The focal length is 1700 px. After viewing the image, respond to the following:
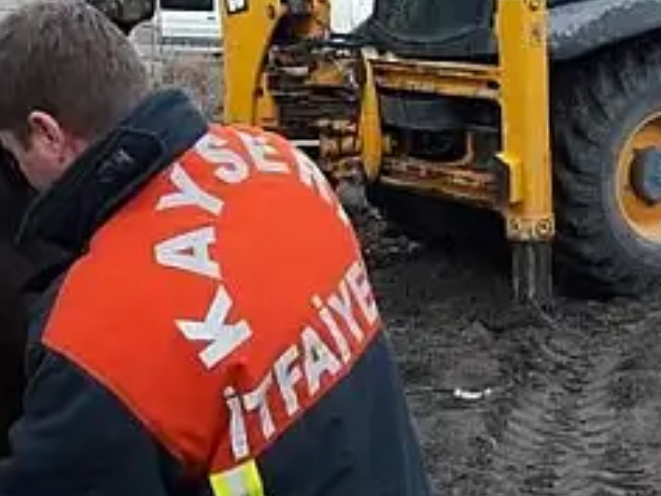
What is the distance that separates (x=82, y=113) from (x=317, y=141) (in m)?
6.71

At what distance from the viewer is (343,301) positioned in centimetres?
214

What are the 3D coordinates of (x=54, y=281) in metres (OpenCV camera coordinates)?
(-0.37, 0.04, 2.28)

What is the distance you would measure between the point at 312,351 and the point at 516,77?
19.5 feet

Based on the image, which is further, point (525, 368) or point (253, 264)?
point (525, 368)

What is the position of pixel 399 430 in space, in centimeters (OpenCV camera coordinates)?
(9, 24, 223)

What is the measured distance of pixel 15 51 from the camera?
2193mm

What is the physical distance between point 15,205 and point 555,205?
5.47 meters

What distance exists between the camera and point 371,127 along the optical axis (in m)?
8.56

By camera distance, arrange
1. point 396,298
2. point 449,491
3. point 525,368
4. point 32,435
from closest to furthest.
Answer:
point 32,435 < point 449,491 < point 525,368 < point 396,298

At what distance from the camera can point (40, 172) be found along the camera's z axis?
221 centimetres

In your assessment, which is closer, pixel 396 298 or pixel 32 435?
pixel 32 435

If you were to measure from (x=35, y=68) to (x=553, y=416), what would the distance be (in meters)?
4.97

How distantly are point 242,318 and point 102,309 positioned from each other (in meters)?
0.16

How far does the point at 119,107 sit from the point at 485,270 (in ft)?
23.3

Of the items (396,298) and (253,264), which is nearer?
(253,264)

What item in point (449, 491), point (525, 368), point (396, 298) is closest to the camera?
point (449, 491)

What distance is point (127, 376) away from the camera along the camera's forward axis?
1.94 meters

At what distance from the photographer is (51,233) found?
6.93 feet

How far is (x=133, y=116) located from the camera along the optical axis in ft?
6.93

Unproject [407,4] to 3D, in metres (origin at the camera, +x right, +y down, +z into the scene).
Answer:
(0.42, -1.32, 9.11)

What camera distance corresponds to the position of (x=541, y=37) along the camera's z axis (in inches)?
307

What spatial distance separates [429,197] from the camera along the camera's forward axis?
901cm
